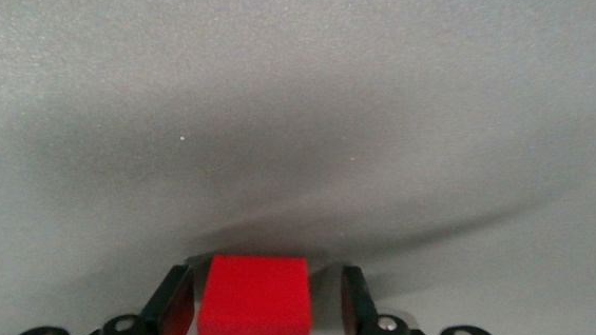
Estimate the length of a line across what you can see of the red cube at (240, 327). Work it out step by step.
Real size: about 3.4 cm
Opposite edges: (197, 327), (310, 327)
Apparent size = 310 - 197 = 113 px
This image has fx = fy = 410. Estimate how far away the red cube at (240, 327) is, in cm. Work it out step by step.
Depth = focal length * real size / apparent size = 410 * 3.4 / 113 = 12.3 cm
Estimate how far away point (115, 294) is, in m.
0.16
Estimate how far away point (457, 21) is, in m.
0.13
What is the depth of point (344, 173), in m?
0.14
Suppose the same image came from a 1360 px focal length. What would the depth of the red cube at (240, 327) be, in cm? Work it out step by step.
Depth = focal length * real size / apparent size = 1360 * 3.4 / 113 = 40.9 cm
